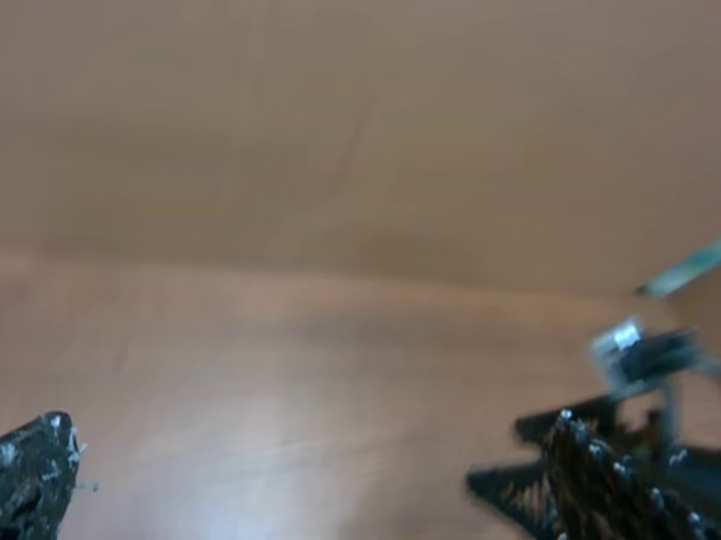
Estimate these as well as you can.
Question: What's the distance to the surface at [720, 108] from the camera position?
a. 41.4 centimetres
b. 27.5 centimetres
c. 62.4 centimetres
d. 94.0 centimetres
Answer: c. 62.4 centimetres

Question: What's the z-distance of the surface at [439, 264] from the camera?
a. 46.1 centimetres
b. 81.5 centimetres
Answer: b. 81.5 centimetres

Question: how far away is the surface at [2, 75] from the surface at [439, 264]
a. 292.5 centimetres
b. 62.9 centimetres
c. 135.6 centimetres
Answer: b. 62.9 centimetres

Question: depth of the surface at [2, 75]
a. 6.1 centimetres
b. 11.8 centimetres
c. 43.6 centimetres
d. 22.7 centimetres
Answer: c. 43.6 centimetres

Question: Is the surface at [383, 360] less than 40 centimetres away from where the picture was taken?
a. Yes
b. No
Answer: b. No

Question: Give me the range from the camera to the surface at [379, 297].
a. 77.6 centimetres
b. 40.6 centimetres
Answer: a. 77.6 centimetres

